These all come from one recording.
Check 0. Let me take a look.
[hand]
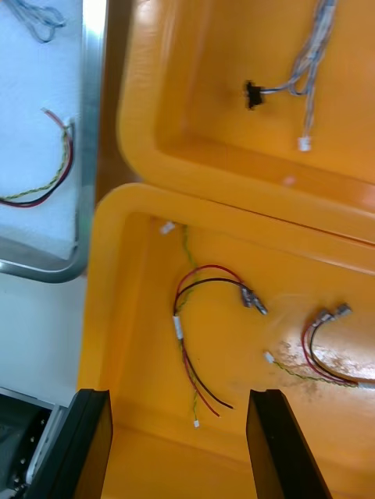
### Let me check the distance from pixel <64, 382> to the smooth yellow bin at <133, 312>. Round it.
~5in.

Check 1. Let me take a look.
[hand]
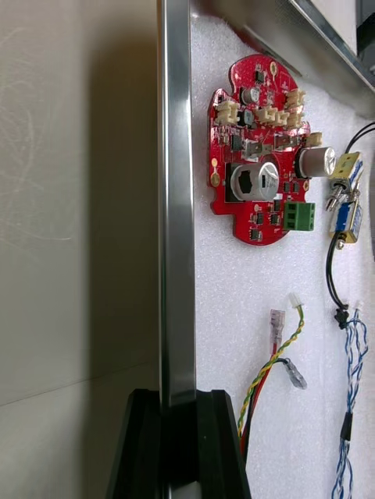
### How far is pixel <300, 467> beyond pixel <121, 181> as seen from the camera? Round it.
~3in.

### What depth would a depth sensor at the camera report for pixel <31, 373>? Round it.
~4in.

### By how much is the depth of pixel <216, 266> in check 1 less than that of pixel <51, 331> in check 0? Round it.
6in.

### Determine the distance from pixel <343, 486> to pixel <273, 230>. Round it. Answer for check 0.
~13in.

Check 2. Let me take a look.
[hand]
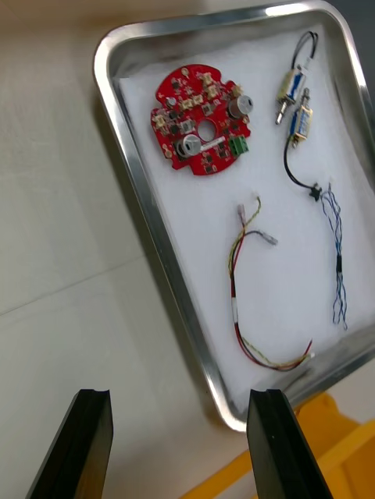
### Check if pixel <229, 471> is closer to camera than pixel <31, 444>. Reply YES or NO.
NO.

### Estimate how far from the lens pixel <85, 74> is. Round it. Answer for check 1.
~5in.

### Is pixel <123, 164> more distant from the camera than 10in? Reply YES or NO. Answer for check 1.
NO.

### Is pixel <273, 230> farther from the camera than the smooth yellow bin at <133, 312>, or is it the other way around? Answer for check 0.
The smooth yellow bin at <133, 312>.

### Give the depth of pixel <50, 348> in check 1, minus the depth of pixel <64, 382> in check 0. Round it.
-8in.

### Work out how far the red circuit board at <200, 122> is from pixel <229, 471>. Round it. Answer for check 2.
~12in.

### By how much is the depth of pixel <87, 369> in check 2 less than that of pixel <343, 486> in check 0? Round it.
3in.

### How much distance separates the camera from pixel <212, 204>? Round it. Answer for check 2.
~11in.

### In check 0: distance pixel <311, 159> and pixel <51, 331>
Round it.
~10in.

